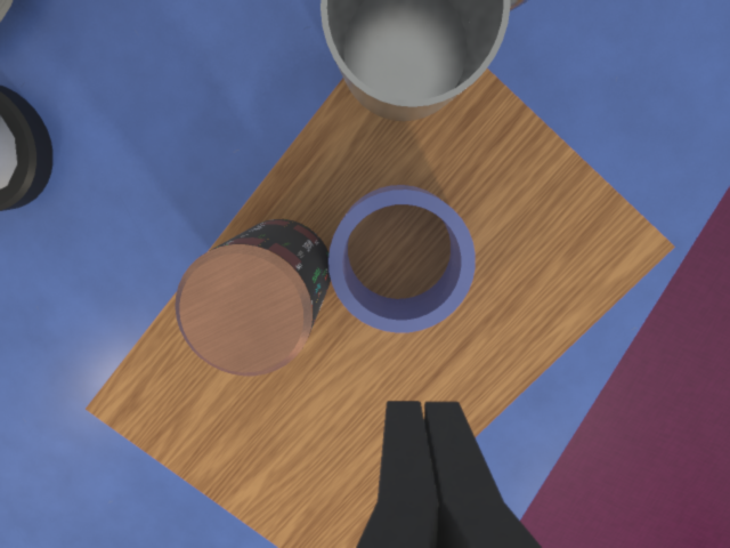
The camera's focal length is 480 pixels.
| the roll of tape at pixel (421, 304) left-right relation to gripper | right |
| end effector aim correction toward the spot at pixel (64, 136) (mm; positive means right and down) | [-232, -68] |
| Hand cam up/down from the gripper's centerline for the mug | up |
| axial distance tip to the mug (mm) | 255 |
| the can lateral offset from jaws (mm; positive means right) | -73 |
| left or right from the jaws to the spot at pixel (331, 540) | left |
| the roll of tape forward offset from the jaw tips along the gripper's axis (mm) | 231 |
